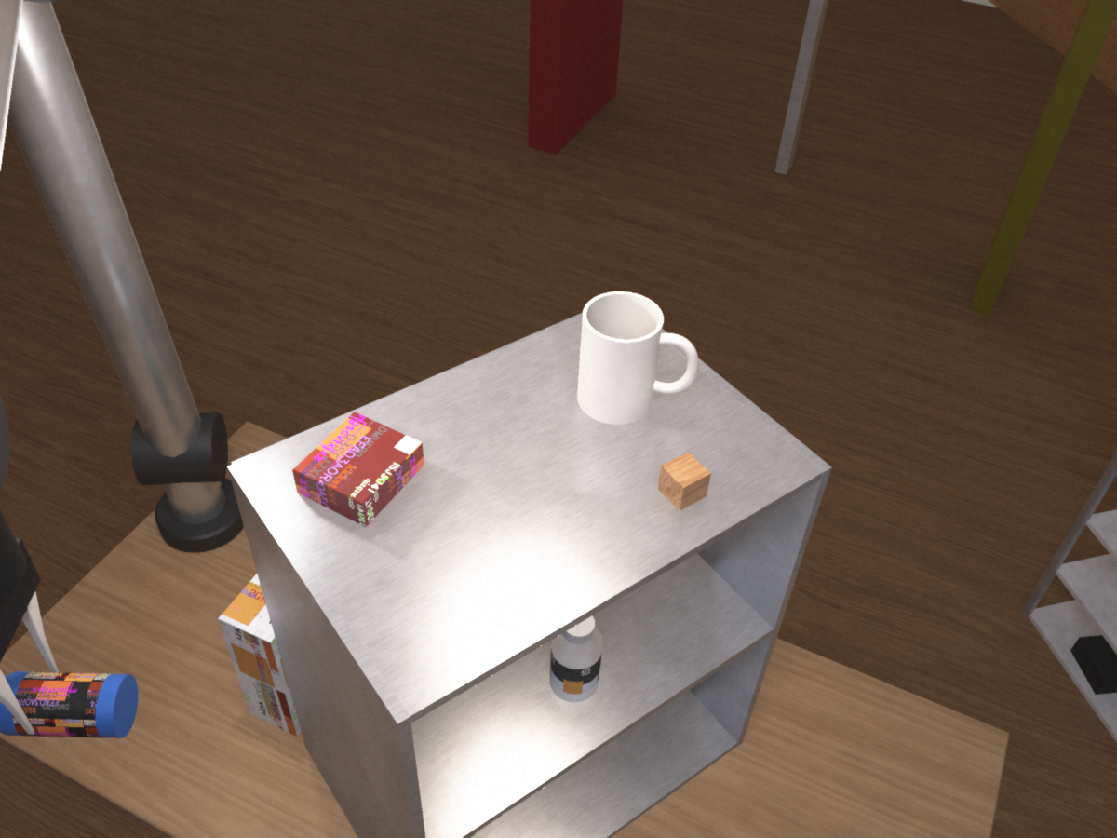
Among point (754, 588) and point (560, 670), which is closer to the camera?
point (560, 670)

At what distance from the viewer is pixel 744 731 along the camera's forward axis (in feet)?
3.980

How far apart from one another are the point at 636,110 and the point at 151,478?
2.915 metres

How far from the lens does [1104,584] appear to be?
2.072 meters

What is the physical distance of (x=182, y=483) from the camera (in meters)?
1.350

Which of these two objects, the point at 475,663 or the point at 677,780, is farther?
the point at 677,780

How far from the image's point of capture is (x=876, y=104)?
3.931 m

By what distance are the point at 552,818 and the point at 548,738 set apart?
242mm

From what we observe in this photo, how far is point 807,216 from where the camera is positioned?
334.0 centimetres

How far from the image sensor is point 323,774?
3.842ft

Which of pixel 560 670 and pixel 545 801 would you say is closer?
pixel 560 670

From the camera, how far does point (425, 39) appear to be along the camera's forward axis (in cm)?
421.0

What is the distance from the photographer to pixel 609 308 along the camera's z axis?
36.13 inches

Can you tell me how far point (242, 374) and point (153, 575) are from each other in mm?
1373

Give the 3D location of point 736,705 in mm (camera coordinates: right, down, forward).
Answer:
(209, 336, 1191)

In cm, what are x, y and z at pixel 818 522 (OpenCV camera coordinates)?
(61.2, 24.4, 238.7)

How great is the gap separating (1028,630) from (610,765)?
1.372 metres
